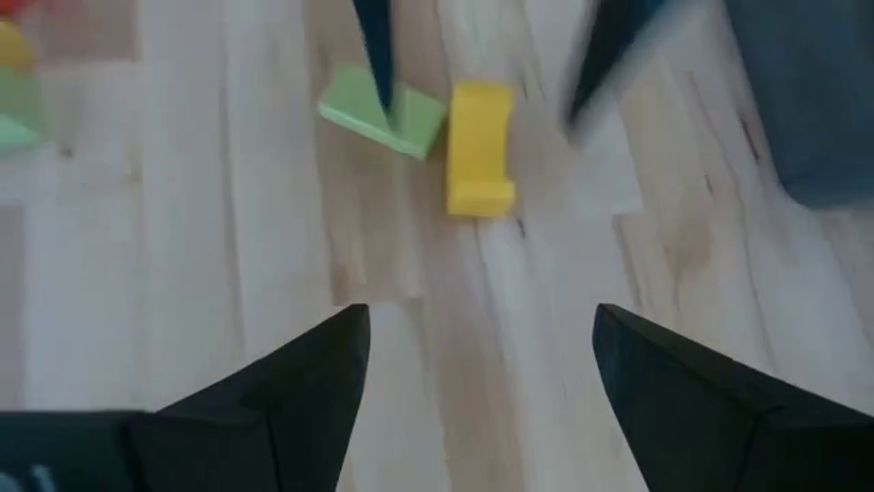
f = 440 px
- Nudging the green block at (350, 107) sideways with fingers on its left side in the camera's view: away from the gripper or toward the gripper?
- toward the gripper
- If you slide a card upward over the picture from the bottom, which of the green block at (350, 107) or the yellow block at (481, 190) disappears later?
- the green block
